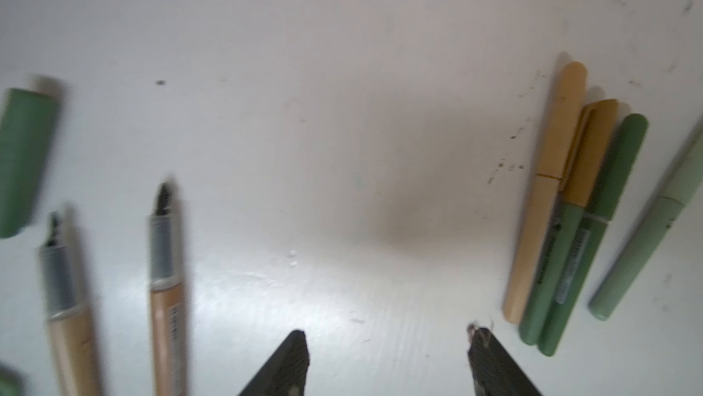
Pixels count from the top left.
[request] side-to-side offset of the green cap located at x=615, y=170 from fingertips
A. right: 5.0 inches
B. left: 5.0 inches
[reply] A.
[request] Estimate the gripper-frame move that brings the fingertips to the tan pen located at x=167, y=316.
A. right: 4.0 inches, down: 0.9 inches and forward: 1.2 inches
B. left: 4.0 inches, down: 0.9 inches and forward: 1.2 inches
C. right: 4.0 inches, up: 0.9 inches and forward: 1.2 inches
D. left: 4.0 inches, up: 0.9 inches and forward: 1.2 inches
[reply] B.
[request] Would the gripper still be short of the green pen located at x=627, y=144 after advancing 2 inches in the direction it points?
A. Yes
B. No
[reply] A.
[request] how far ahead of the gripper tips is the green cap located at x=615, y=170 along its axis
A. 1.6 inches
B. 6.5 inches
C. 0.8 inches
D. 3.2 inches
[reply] D.
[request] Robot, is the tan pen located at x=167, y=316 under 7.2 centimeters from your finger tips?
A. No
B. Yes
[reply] A.
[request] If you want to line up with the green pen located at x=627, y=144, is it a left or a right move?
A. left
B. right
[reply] B.
